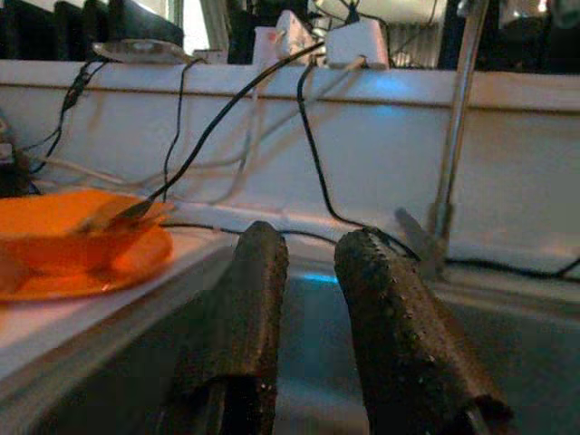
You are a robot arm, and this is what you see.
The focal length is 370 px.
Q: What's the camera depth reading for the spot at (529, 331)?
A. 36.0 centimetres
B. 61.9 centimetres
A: A
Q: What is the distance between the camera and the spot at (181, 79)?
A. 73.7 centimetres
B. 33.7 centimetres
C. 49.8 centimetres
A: C
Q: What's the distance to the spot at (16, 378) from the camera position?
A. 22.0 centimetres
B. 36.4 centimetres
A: A
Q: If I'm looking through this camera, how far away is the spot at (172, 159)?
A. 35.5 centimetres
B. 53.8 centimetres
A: B
